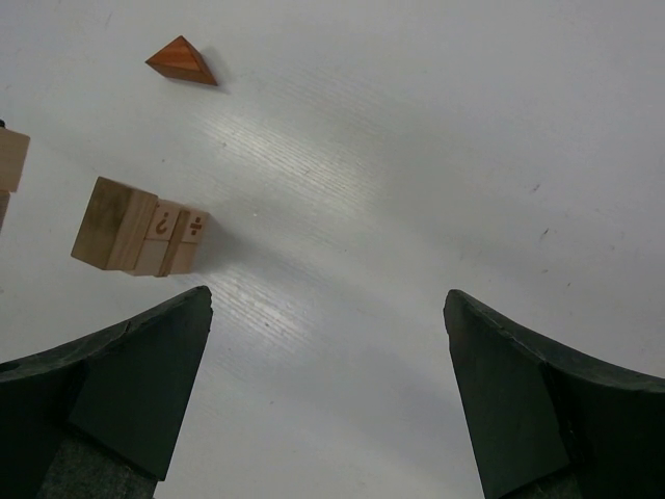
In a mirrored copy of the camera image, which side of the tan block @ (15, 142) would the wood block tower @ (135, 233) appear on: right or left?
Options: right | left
left
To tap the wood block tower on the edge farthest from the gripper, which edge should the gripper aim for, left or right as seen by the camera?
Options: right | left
left
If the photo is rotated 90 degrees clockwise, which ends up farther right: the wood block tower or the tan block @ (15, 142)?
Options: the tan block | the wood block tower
the tan block
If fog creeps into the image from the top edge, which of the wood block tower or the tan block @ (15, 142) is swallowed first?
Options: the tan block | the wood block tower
the tan block
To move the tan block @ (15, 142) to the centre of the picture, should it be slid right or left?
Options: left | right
right
